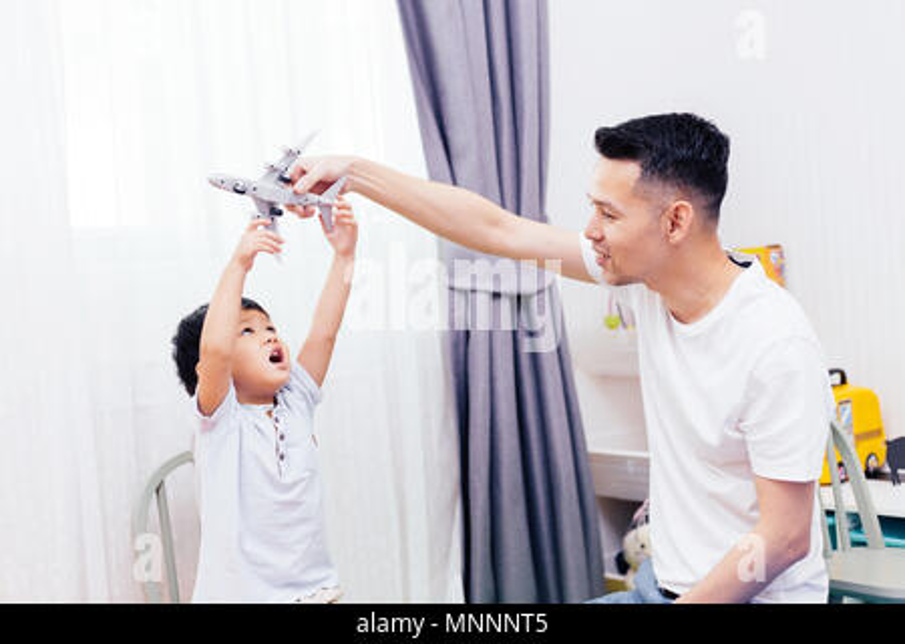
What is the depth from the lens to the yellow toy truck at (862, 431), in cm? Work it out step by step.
Edges: (836, 367), (827, 485)
True span across the view ~ 26.4 cm
Apparent span = sqrt((836 - 827)**2 + (485 - 367)**2) = 118 px
Focal length ~ 970 px
Depth = focal length * true span / apparent span = 970 * 26.4 / 118 = 217.0 cm
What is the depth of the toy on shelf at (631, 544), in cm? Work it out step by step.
Edges: (648, 501), (623, 575)
True span across the view ~ 18.7 cm
Apparent span = sqrt((648 - 623)**2 + (575 - 501)**2) = 78 px
Depth = focal length * true span / apparent span = 970 * 18.7 / 78 = 232.6 cm
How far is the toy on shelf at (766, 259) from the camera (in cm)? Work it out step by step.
Edges: (740, 247), (785, 285)
True span across the view ~ 14.5 cm
Apparent span = sqrt((785 - 740)**2 + (285 - 247)**2) = 59 px
Depth = focal length * true span / apparent span = 970 * 14.5 / 59 = 238.4 cm
